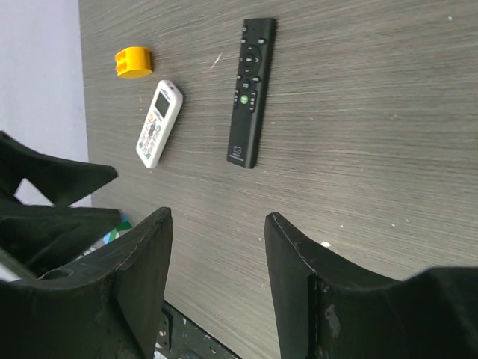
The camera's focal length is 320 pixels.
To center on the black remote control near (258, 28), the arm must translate right.
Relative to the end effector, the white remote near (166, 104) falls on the left.
